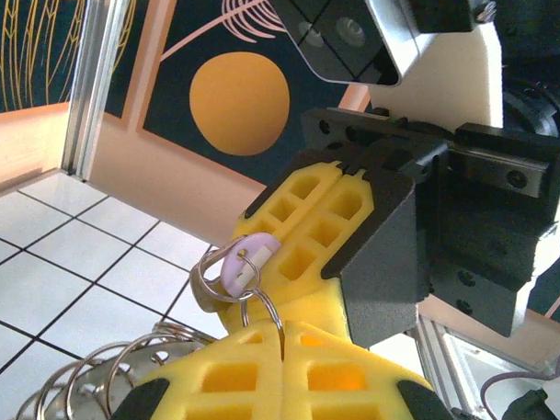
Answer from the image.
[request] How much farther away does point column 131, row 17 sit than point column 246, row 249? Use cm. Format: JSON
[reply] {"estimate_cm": 48.2}
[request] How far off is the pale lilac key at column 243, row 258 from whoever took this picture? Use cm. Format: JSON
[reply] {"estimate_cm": 11.1}
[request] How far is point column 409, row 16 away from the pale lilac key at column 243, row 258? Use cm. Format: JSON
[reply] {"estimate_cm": 8.3}
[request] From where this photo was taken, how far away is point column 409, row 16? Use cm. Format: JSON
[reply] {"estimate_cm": 9.8}
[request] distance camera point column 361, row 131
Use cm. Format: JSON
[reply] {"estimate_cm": 13.9}
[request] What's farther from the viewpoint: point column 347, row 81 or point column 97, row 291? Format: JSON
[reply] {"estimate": "point column 97, row 291"}
